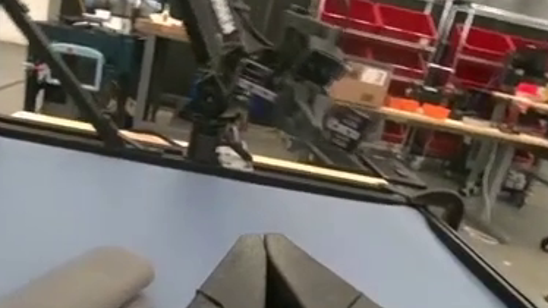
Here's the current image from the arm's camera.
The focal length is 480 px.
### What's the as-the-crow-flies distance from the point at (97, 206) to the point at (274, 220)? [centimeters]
roughly 23.0 cm

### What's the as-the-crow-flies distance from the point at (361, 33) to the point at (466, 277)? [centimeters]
roughly 369.7 cm

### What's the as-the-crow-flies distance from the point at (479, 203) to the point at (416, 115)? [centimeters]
roughly 118.9 cm

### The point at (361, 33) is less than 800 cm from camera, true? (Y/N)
Y

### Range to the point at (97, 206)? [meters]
The point at (97, 206) sits about 0.546 m away.

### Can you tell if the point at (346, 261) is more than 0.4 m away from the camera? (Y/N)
Y

